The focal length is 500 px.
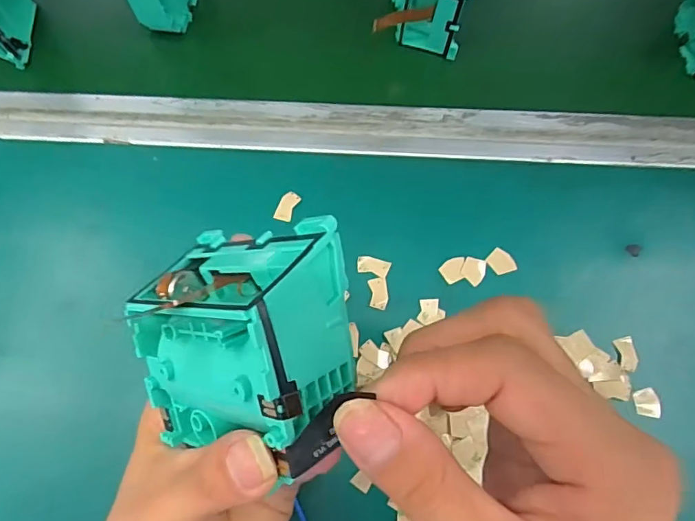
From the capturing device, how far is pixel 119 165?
1.114 feet

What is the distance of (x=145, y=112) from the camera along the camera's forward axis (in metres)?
0.347

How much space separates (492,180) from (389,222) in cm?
7.5

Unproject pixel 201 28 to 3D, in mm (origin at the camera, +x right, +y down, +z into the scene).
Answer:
(-115, -181, 397)

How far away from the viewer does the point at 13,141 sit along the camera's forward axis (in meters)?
0.341

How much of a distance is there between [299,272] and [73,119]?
0.292m

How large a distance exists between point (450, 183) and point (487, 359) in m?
0.228

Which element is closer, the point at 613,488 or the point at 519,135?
the point at 613,488

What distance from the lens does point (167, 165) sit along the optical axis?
338 millimetres

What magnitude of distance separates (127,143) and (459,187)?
0.228 metres

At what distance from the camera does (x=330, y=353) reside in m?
0.145

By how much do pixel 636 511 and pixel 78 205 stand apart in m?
0.347

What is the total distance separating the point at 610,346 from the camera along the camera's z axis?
30.7 cm

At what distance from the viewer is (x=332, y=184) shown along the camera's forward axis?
0.333 meters

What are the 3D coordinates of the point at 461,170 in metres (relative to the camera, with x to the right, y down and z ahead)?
(0.075, -0.059, 0.342)

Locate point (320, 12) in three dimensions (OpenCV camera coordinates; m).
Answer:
(-0.024, -0.206, 0.429)

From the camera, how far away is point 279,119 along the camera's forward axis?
13.73 inches

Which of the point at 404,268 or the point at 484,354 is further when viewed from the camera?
the point at 404,268

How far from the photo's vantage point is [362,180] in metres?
0.335

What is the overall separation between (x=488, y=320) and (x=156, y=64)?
35.1cm

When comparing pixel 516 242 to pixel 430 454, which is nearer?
pixel 430 454

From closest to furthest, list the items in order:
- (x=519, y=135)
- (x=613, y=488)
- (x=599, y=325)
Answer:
(x=613, y=488), (x=599, y=325), (x=519, y=135)

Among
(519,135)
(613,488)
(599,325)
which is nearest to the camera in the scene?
(613,488)
